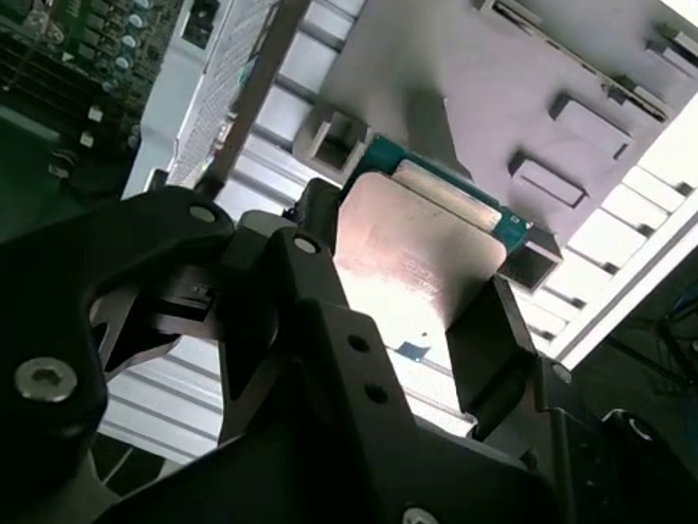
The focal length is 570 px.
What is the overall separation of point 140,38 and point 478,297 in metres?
0.316

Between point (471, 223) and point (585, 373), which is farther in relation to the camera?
point (585, 373)

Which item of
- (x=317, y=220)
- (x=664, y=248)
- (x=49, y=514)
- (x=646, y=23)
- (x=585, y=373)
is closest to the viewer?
(x=49, y=514)

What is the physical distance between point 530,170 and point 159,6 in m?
0.266

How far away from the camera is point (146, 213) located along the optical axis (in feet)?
0.335

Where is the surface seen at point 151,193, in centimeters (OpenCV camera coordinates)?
(-3.7, -1.3, 10.8)

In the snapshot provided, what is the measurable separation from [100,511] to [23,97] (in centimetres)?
40.9

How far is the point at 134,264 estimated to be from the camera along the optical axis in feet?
0.295

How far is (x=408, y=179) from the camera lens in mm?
138

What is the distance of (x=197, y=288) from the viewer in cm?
10.7

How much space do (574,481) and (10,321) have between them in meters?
0.081

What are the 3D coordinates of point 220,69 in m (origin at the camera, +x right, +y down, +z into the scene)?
(-0.058, -0.087, 0.265)

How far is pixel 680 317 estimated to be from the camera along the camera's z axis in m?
1.305

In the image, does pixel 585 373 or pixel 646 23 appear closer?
pixel 646 23

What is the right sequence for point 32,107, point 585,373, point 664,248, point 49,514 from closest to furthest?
point 49,514 → point 32,107 → point 664,248 → point 585,373

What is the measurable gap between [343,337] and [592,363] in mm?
1584

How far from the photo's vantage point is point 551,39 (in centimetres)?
35.6

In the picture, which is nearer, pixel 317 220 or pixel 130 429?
pixel 317 220

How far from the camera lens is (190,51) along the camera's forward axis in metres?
0.228

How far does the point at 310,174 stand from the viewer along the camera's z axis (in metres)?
0.431

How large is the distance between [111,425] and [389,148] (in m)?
0.544

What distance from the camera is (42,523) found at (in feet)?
0.197

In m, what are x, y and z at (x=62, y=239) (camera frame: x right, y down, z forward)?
(-0.043, -0.003, 0.087)
